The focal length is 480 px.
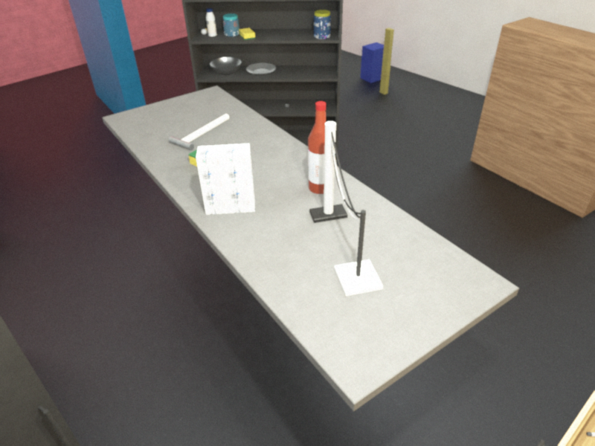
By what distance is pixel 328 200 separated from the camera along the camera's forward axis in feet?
4.708

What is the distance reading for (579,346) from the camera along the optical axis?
1.903 meters

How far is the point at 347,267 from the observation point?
128.1 centimetres

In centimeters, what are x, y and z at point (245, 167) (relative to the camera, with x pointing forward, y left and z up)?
(140.7, 15.2, 16.3)

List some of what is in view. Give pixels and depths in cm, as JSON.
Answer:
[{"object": "bottle", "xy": [317, 151], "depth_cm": 147.8}, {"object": "box", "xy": [226, 178], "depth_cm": 142.6}, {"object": "hammer", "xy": [196, 134], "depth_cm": 187.9}]

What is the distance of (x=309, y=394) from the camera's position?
1.764m

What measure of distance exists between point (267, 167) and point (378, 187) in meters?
1.236

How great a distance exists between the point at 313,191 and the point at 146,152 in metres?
0.686

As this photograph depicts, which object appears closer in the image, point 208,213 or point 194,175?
point 208,213

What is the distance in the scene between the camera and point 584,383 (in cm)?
177.4

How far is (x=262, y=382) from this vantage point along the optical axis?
180.6cm

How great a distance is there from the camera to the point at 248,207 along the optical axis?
4.915 ft

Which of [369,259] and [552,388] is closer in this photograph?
[369,259]

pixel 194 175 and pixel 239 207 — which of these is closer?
pixel 239 207

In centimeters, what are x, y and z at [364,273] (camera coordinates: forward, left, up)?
(126.4, -17.6, -13.3)

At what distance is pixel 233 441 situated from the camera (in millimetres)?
1631

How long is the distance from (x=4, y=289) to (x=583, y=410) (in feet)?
7.577

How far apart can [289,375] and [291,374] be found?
1.1cm
